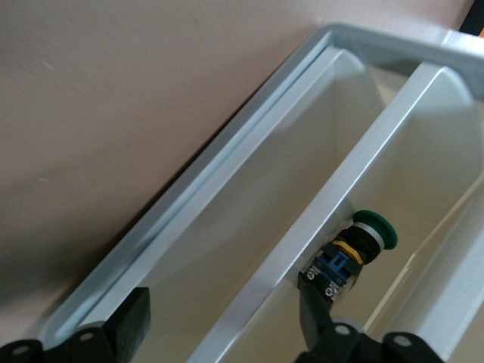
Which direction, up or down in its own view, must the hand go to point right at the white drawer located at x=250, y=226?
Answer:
up
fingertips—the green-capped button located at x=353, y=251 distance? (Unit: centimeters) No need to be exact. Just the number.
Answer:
11
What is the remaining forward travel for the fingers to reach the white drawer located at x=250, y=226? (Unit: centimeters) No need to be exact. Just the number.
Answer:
9
